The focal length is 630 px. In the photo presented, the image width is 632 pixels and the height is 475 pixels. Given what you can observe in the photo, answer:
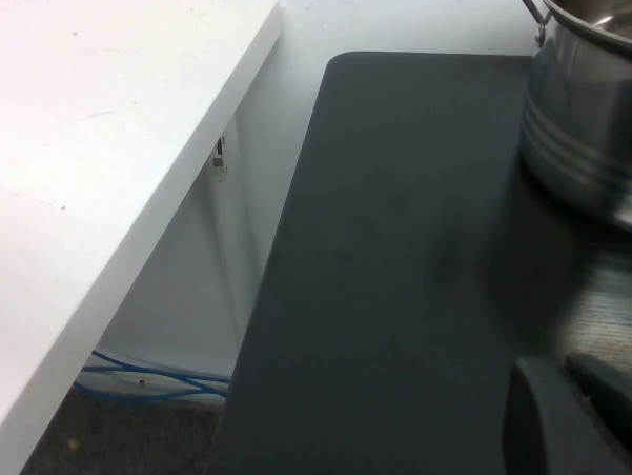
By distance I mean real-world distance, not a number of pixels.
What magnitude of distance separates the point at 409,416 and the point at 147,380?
91.2 cm

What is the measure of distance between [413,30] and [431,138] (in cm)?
19.9

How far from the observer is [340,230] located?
0.429m

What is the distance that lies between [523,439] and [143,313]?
0.932 m

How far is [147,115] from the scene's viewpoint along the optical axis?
494 mm

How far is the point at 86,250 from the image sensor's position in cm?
37.7

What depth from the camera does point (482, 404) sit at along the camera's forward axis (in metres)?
0.323

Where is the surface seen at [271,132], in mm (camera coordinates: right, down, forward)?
(-54, -129, 775)

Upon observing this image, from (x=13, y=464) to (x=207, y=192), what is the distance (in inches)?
19.83

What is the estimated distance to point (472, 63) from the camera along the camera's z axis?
1.985 feet

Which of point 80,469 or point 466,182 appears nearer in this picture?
point 466,182

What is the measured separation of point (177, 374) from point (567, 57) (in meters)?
0.852

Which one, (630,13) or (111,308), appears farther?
(630,13)

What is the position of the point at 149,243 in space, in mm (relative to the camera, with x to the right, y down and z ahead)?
(-109, 4, 415)

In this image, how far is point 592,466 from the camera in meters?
0.078

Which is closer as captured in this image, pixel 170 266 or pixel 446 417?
pixel 446 417

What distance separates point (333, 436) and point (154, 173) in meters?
0.221

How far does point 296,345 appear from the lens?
0.355m

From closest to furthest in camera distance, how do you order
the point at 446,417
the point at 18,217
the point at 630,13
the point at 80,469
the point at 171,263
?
1. the point at 446,417
2. the point at 18,217
3. the point at 630,13
4. the point at 171,263
5. the point at 80,469

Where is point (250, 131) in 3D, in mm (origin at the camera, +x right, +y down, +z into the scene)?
(-80, -131, 781)

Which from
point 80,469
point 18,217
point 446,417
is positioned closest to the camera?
point 446,417

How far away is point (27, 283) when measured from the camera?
358 mm

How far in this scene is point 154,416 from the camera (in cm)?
121.6
